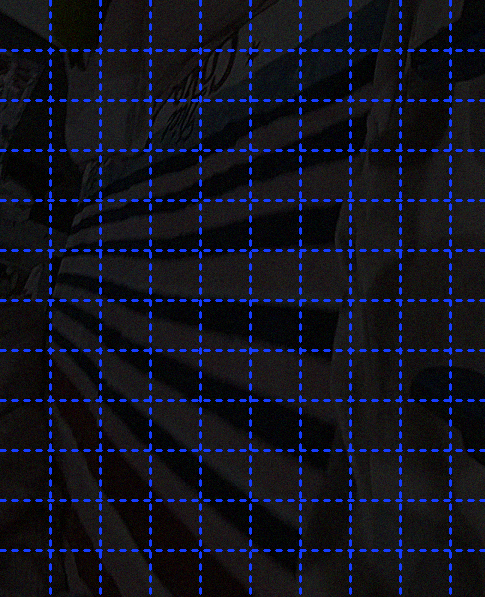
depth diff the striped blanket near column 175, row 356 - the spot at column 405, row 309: 10.0 inches
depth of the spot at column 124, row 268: 28.2 inches
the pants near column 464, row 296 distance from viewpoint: 7.5 inches
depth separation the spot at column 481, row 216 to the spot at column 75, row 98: 36.3 inches
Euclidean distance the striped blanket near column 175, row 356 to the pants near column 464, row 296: 12.7 inches
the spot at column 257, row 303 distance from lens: 14.0 inches
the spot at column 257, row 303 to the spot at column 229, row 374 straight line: 2.4 inches
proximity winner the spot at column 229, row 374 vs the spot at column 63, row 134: the spot at column 229, row 374
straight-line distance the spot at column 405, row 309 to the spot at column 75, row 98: 46.3 inches
